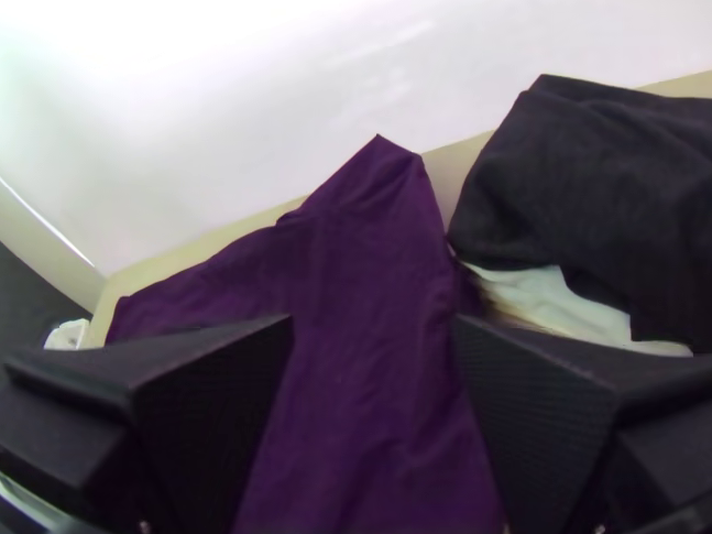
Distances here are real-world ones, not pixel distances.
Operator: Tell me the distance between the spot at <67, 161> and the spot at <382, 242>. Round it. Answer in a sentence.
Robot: The spot at <67, 161> and the spot at <382, 242> are 0.80 metres apart.
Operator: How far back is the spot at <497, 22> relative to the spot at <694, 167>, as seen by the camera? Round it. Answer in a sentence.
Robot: The depth of the spot at <497, 22> exceeds that of the spot at <694, 167> by 0.27 metres.
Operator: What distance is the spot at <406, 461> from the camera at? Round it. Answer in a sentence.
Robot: Measured from the camera, the spot at <406, 461> is 0.23 metres away.
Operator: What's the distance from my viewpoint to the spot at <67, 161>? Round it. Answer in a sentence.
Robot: From the viewpoint of this photo, the spot at <67, 161> is 0.66 metres away.
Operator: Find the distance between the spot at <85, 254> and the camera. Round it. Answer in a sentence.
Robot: The depth of the spot at <85, 254> is 1.01 metres.
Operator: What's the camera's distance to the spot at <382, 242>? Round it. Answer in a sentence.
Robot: The spot at <382, 242> appears at a camera distance of 0.34 metres.
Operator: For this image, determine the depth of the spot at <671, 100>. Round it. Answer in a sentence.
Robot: The spot at <671, 100> has a depth from the camera of 0.17 metres.
